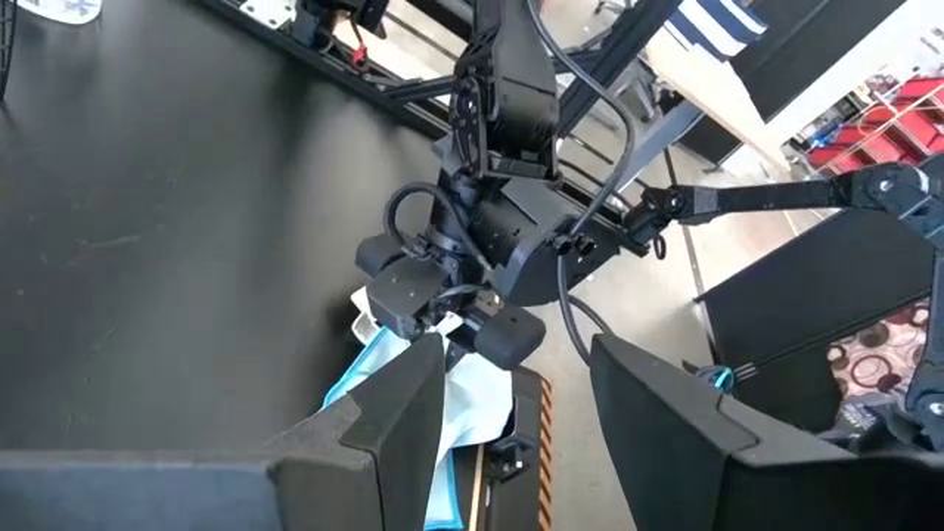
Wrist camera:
Measured at the fingertips, my distance to the pale blue cloth at pixel (469, 397) is 333 mm.
